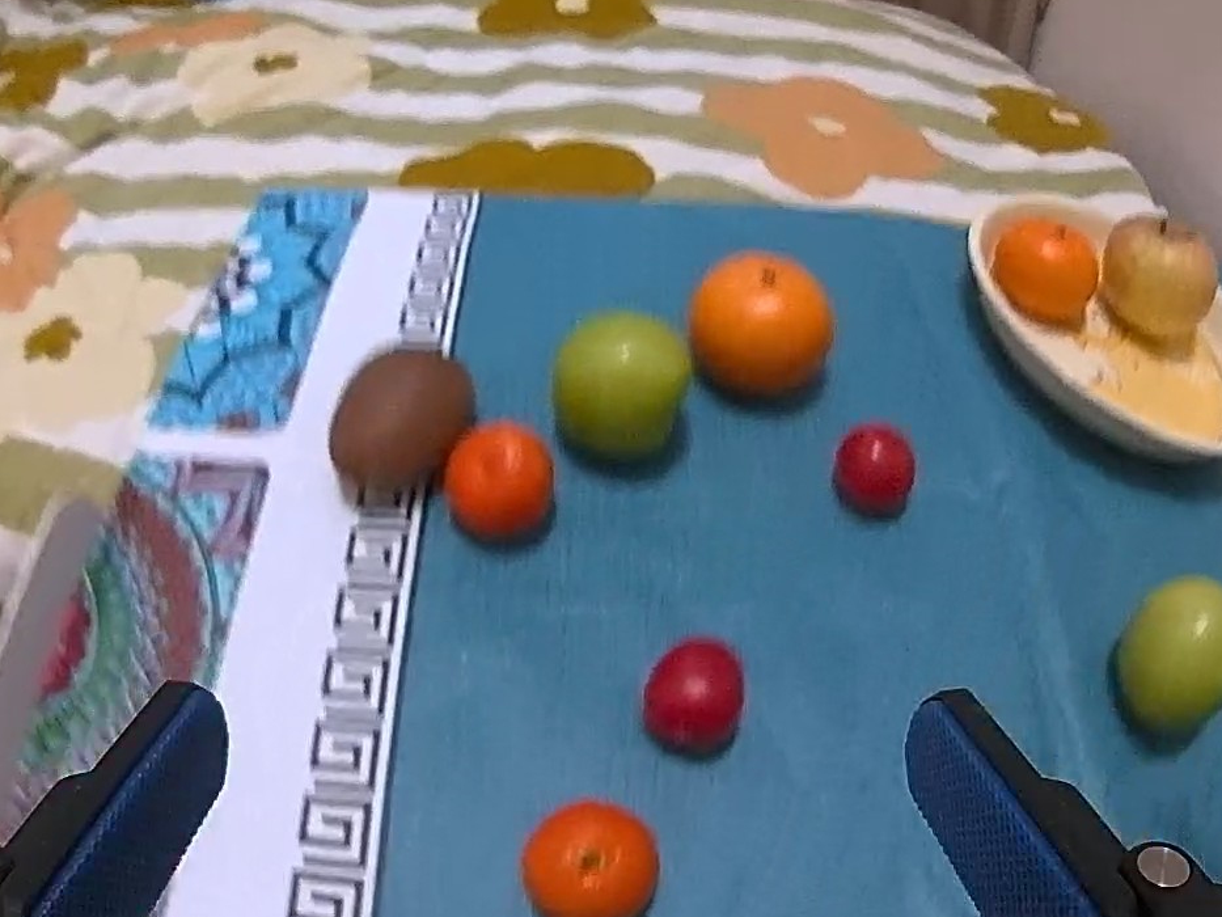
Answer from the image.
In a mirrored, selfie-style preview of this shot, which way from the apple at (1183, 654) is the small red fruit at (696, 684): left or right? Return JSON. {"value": "right"}
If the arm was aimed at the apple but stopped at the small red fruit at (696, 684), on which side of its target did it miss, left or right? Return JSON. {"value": "left"}
